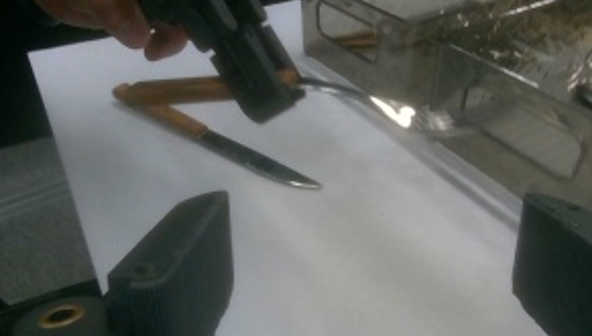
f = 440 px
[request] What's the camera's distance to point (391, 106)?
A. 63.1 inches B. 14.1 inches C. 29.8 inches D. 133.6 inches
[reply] B.
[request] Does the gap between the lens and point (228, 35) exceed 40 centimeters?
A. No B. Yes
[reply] A.
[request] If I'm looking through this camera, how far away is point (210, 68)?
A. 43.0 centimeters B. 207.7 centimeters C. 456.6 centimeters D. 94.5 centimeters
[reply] A.
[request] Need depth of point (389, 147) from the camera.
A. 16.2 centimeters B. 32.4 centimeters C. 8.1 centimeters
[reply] B.
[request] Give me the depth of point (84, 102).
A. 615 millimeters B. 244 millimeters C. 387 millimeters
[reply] C.
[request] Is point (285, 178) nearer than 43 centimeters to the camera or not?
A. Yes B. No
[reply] A.
